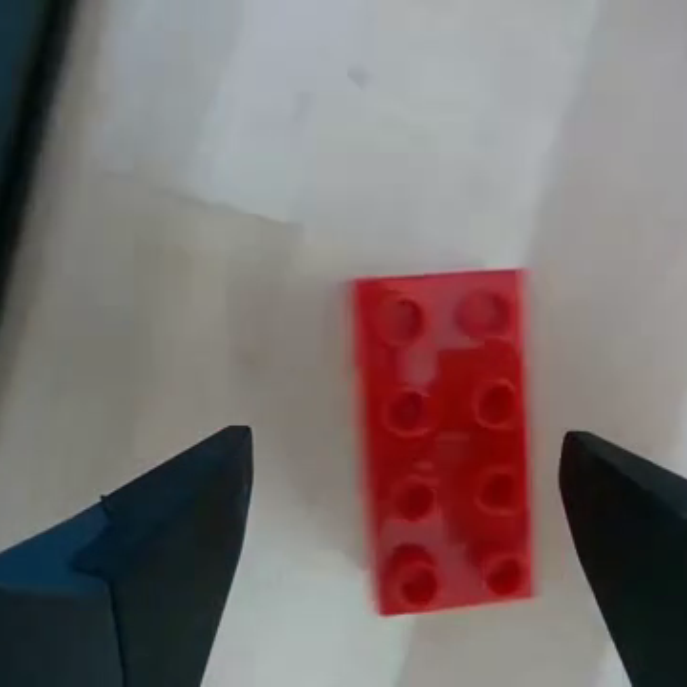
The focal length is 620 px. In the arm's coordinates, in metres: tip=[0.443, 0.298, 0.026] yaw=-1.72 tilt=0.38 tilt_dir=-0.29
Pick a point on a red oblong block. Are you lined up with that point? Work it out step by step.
Red oblong block: pixel (443, 439)
Going straight down, the gripper lands at: (406, 454)
Gap right in the image ≈ 0.007 m
Gap up in the image ≈ 0.002 m
Image right, in the arm's axes = (cos(yaw), sin(yaw)) = (cos(-1.72), sin(-1.72)) = (-0.149, -0.989)
Image up, in the arm's axes = (-sin(yaw), cos(yaw)) = (0.989, -0.149)
Move = gap right × image right + gap up × image up = 0.007 × (-0.149, -0.989) + 0.002 × (0.989, -0.149) = (0.001, -0.007) m
New position = tip + move = (0.443, 0.298) + (0.001, -0.007) = (0.444, 0.291) m
Distance to move = √(0.001² + (-0.007)²) = 0.007 m
Lined up (within 0.02 m)? 0.007 < 0.02, so yes
